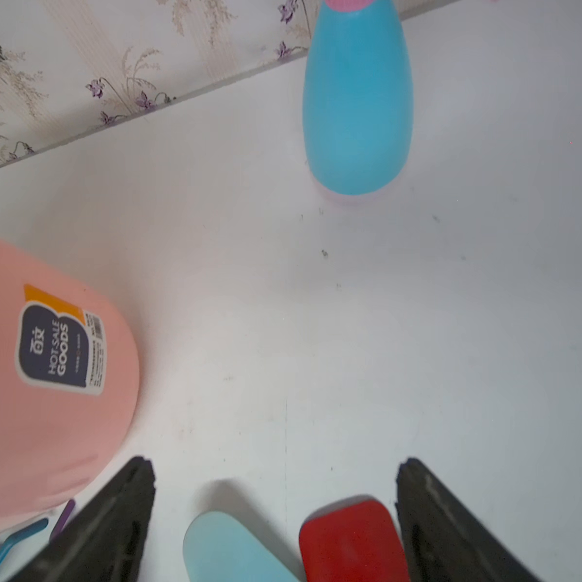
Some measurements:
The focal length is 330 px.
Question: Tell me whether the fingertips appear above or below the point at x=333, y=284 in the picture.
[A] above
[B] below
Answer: B

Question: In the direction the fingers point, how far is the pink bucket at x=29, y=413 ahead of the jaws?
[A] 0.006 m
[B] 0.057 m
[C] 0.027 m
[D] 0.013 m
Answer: B

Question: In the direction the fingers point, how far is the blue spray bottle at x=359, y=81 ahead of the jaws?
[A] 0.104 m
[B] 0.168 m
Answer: B

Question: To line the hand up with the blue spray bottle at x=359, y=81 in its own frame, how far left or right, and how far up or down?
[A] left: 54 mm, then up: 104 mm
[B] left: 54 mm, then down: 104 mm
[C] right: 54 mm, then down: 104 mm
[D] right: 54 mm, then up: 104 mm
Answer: D

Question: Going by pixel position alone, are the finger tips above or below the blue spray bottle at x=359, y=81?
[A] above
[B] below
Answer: B

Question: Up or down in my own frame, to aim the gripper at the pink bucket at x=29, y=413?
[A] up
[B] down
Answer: B

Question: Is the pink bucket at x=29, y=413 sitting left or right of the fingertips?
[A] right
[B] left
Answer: B

